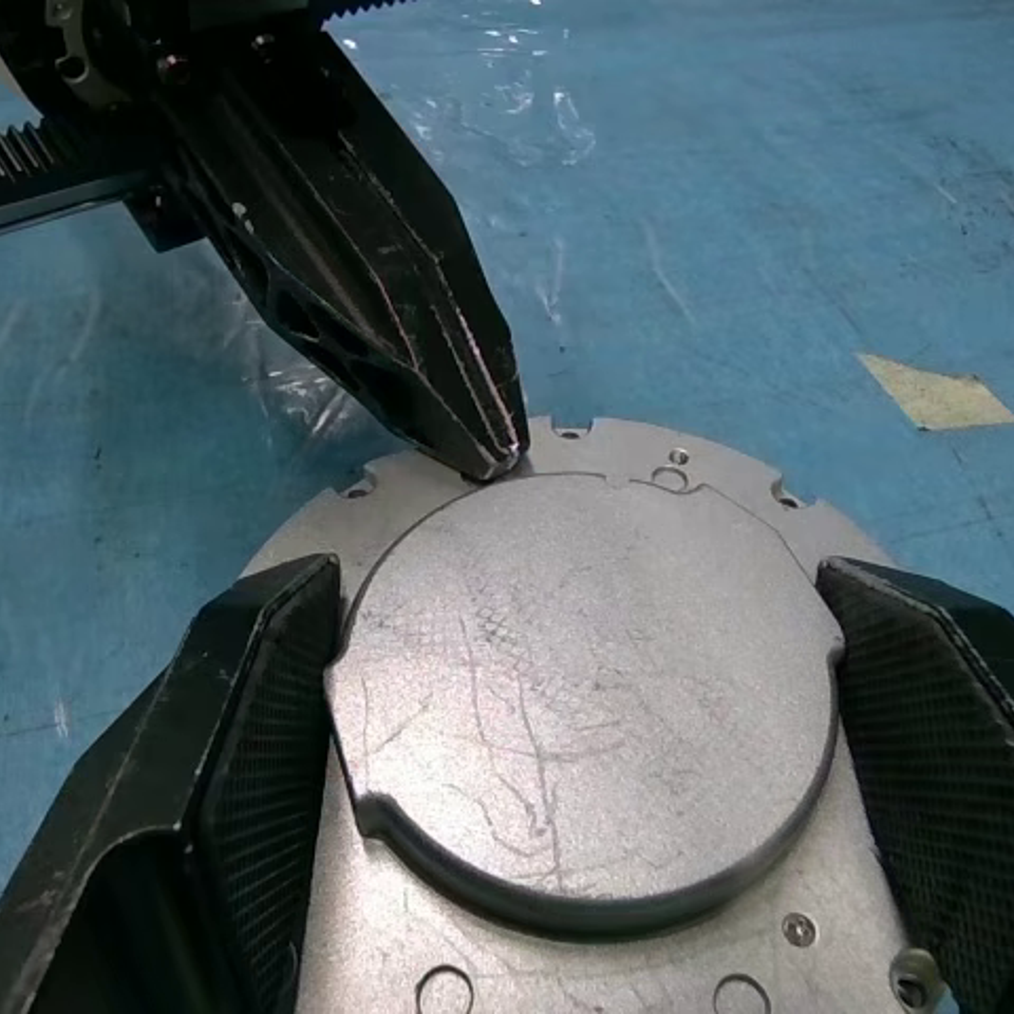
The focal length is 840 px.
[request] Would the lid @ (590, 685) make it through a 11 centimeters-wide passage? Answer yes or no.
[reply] Yes
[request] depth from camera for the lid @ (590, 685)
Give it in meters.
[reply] 0.085 meters
